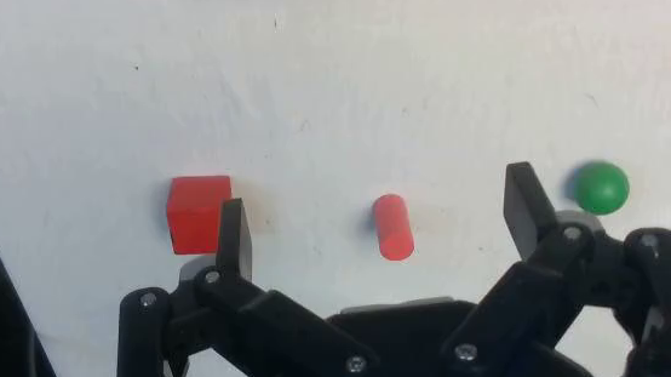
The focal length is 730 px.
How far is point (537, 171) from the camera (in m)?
0.637
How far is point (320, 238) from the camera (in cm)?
68.4
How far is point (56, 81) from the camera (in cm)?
58.9
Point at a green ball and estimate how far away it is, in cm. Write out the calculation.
Pixel: (600, 181)
Edge pixels: (598, 161), (605, 213)
Apparent size = √((605 - 598)² + (213 - 161)²) = 52 px
True size ≈ 4.4 cm
Depth = focal length · true size / apparent size = 730 · 4.4 / 52 = 61.8 cm
